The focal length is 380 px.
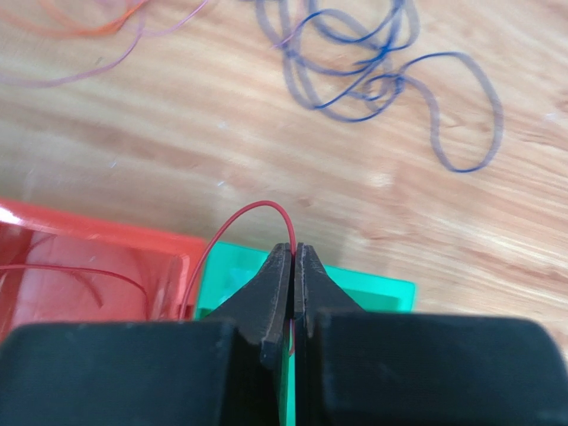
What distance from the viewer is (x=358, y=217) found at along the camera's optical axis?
0.296m

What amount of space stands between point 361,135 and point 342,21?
8.9 centimetres

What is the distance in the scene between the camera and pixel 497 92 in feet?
1.109

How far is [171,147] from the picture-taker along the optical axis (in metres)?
0.255

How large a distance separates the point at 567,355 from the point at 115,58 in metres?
0.468

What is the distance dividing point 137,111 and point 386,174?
18.8 cm

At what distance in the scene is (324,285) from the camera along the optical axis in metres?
0.102

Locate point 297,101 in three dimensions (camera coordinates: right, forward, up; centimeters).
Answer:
(1.0, 28.1, 8.2)

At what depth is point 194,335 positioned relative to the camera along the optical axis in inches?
1.35

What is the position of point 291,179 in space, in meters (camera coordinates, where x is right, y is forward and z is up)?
(0.006, 0.280, 0.024)

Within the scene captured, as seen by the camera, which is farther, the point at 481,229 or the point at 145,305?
the point at 481,229

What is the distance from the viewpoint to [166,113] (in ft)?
0.832

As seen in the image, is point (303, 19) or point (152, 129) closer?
point (152, 129)

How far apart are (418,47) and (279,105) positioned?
0.442ft

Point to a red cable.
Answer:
(265,203)

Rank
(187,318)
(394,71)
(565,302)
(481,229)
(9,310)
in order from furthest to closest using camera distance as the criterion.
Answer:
(565,302) → (481,229) → (394,71) → (9,310) → (187,318)

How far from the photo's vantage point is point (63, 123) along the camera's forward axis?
235mm

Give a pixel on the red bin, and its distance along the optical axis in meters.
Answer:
(34, 266), 0.225 meters

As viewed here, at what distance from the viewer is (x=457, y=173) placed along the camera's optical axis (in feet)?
1.064
